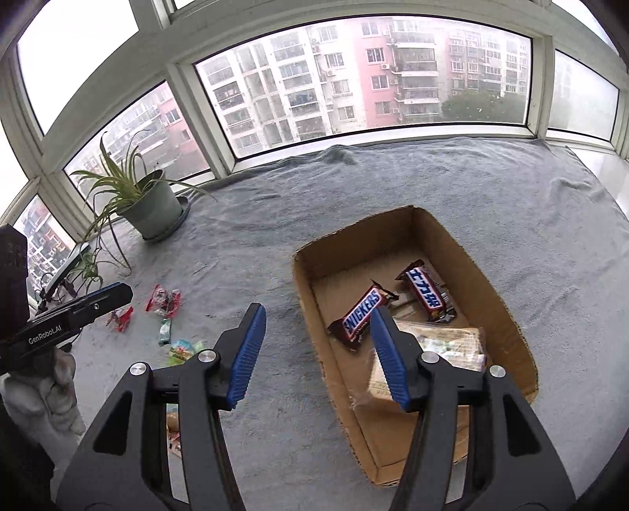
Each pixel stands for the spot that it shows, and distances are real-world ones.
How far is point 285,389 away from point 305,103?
54.0 cm

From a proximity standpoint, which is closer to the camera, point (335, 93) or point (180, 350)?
point (180, 350)

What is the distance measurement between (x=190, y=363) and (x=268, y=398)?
0.678 feet

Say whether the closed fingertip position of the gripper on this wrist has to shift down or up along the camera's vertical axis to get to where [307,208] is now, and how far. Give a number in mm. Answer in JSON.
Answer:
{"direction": "up", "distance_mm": 107}

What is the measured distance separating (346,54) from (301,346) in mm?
539

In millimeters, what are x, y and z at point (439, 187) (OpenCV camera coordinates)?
(218, -107, 379)

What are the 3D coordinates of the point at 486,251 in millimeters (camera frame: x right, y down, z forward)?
(239, 4, 278)

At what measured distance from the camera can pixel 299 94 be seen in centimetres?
46.0

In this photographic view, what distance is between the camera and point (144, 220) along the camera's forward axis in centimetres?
43.3

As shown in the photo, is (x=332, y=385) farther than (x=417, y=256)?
No

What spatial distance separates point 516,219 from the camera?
0.294 metres

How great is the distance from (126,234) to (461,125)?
3.221 feet

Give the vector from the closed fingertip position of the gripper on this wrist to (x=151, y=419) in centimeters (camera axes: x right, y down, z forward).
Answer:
(-5.1, 1.6, -8.2)

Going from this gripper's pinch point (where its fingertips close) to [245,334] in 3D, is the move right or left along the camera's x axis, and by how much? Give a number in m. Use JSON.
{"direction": "left", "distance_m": 0.029}

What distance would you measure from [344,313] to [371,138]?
0.417m

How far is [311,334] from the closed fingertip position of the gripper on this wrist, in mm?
86

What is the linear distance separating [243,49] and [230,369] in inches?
22.04

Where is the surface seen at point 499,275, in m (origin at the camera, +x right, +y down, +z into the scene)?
(0.241, 0.036, 0.250)

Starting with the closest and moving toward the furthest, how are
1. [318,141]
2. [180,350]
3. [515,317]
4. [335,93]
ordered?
[515,317] → [180,350] → [335,93] → [318,141]

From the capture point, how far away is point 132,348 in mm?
305

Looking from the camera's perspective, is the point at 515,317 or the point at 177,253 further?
the point at 177,253

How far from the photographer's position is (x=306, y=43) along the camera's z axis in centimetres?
36.5

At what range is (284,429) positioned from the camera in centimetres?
20.2

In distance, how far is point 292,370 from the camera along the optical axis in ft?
0.811

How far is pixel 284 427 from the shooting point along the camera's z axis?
0.671ft

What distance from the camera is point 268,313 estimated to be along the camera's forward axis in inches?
11.86

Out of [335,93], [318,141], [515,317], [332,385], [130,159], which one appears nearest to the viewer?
[332,385]
